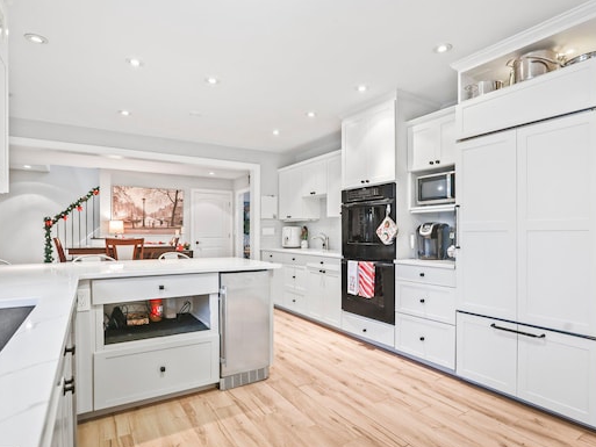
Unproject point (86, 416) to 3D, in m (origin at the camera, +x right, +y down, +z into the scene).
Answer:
(-1.29, 1.18, 2.23)

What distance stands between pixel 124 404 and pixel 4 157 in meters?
1.61

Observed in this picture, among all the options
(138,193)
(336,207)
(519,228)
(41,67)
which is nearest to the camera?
(519,228)

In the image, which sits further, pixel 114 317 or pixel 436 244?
pixel 436 244

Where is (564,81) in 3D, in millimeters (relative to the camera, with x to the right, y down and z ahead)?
(1603, -852, 2116)

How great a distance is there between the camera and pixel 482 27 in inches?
90.9

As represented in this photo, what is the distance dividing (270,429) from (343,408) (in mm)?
514

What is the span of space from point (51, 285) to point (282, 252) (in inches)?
135

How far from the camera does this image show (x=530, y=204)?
2268 millimetres

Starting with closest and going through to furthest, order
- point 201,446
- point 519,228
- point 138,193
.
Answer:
point 201,446
point 519,228
point 138,193

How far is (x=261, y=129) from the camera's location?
4.59 meters

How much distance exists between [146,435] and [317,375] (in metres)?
1.29

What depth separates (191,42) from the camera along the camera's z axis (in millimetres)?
2554

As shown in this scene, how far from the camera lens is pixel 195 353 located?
8.29ft

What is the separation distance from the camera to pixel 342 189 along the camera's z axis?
4.01m

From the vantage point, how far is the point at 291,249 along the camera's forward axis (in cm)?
537

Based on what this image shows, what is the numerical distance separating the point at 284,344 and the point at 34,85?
3.31 metres

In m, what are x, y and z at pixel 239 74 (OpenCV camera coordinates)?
(-0.49, -1.26, 3.07)

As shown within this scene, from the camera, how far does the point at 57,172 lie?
7476 mm

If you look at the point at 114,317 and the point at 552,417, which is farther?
the point at 114,317

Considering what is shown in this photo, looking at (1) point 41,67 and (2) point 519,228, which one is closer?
(2) point 519,228

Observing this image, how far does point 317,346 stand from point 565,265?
2.26 m

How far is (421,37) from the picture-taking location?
96.3 inches
